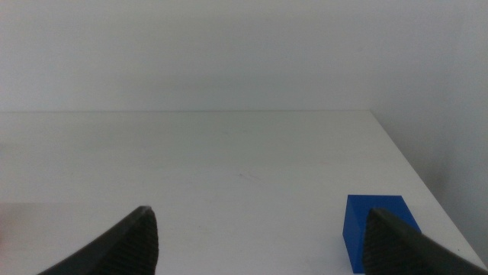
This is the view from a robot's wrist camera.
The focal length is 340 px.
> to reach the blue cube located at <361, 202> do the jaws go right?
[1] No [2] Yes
[2]
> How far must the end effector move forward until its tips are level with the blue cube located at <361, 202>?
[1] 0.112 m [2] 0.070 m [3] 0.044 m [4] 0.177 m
[4]
